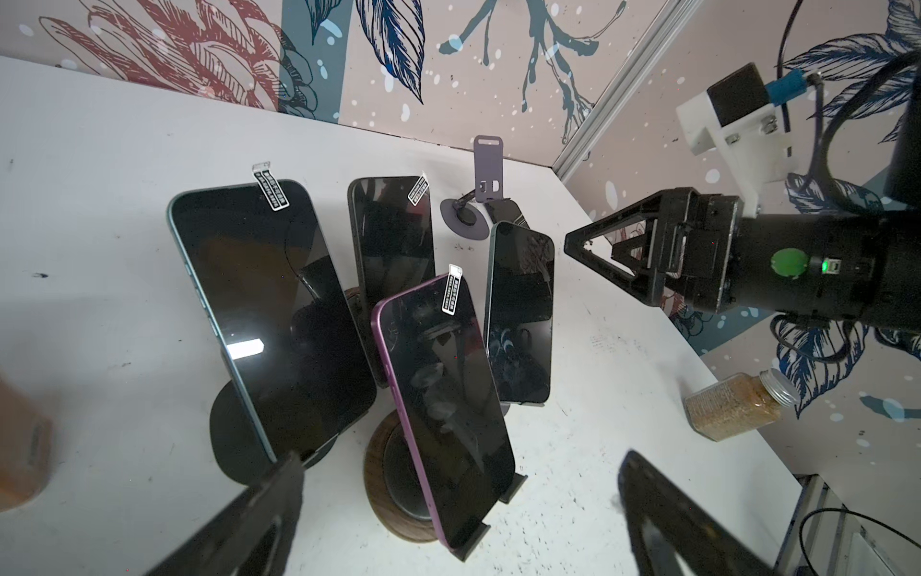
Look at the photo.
To touch the round wooden stand near <384, 478>, the robot must shift its gripper 5cm to the left, 14cm down and 9cm forward.
The forward distance from the fingertips along the gripper's axis to the purple-edged phone near <444, 390> is 9cm.
